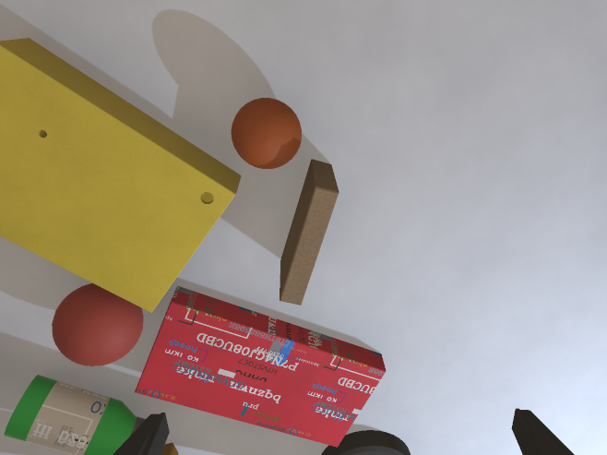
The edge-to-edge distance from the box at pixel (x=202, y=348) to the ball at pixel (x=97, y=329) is 1 cm.
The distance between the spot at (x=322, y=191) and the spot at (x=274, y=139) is 4 cm.
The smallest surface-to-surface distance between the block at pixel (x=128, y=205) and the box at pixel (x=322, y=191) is 4 cm.
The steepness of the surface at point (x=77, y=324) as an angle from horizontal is 36 degrees.
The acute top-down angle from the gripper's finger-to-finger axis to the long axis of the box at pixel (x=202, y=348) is 26 degrees.
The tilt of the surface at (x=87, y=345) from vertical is 81 degrees.
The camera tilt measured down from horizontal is 65 degrees.
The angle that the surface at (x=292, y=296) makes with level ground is 0 degrees.
